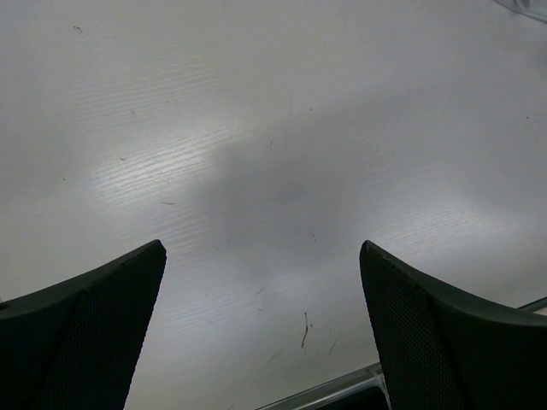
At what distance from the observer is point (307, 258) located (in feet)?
1.138

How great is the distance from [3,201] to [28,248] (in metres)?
0.047

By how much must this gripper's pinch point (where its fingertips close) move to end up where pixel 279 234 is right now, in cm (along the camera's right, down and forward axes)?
(1.2, 1.0, 18.9)

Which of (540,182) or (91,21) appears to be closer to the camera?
(91,21)

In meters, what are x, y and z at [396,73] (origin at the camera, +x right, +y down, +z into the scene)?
(0.122, -0.134, 0.332)

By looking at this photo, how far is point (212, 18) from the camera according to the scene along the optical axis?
0.985ft

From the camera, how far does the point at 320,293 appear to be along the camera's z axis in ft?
1.165

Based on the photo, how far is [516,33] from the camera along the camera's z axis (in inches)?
13.54

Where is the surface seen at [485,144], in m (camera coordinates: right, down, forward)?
(0.227, -0.068, 0.357)

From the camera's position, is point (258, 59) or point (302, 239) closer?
point (258, 59)

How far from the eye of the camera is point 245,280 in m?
0.340

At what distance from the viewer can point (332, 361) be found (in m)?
0.369

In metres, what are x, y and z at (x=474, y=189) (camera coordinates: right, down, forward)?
(0.220, -0.021, 0.364)

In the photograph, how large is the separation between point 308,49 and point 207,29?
9.4 cm

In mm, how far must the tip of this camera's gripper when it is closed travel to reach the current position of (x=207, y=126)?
196

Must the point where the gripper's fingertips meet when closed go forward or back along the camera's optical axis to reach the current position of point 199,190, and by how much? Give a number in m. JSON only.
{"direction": "forward", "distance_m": 0.171}

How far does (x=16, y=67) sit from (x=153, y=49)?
0.115 meters

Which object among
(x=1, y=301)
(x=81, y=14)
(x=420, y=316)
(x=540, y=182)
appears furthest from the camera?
(x=540, y=182)

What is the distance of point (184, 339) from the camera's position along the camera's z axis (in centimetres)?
34.0

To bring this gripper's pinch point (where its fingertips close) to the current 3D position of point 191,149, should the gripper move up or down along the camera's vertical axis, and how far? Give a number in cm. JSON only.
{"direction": "up", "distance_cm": 7.2}

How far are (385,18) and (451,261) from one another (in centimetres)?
26.5

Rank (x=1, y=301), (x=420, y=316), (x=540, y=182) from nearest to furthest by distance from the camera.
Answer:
(x=420, y=316) < (x=1, y=301) < (x=540, y=182)

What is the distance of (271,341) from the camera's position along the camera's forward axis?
0.355 metres

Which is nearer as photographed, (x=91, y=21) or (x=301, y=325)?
(x=91, y=21)

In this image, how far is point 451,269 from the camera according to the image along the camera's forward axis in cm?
37.4

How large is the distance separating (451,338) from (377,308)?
5.1 centimetres

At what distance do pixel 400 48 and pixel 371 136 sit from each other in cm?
9.0
